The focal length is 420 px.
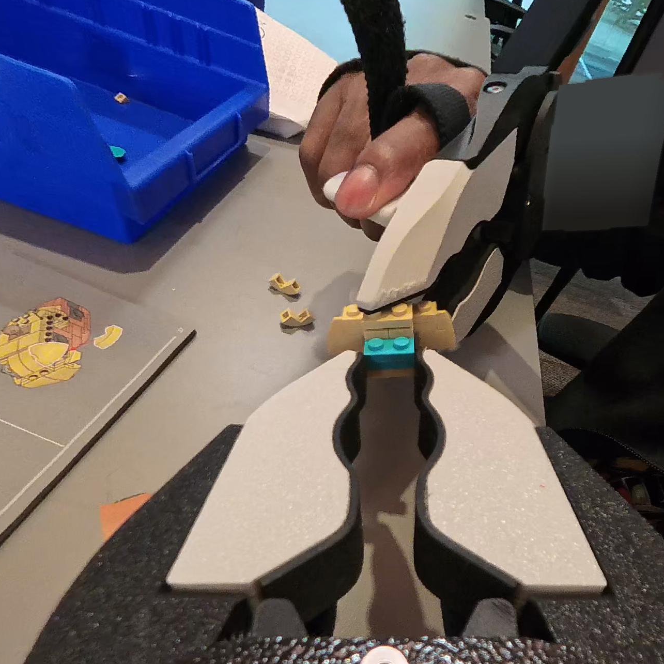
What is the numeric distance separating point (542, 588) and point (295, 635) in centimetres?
3.6

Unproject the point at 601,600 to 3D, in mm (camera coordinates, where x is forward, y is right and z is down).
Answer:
(50, 39, 39)

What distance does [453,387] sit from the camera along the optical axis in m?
0.102

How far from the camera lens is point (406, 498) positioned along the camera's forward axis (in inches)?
8.43

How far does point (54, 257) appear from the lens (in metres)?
0.306

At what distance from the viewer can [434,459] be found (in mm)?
80

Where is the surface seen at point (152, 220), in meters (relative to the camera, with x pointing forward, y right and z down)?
(0.335, -0.122, -0.074)

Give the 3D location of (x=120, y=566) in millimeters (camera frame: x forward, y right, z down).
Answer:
(65, -32, 37)

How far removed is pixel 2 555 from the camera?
0.182m

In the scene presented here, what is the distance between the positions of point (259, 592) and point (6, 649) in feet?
0.551

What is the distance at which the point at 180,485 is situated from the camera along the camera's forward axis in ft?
0.263

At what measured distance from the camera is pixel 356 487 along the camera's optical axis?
75 millimetres

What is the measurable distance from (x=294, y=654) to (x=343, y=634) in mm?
154

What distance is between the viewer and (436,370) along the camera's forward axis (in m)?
0.110

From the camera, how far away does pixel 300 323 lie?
0.289 m
